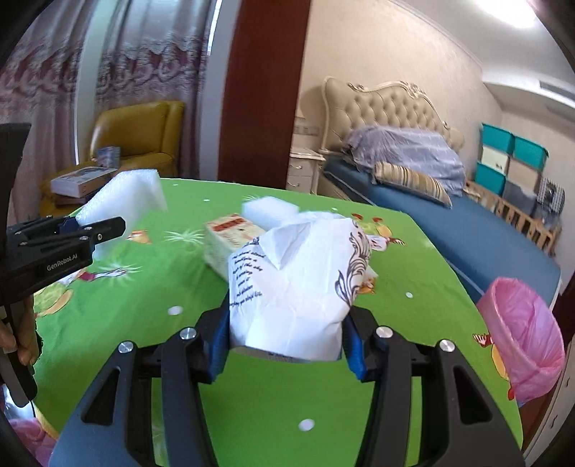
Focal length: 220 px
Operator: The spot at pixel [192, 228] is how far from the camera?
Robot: 0.33 metres
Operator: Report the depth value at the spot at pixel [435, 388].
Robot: 0.05 metres
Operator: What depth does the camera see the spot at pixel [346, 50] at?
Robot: 1.51 metres
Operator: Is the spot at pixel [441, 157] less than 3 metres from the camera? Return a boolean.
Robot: True
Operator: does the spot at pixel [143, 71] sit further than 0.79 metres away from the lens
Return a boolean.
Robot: True
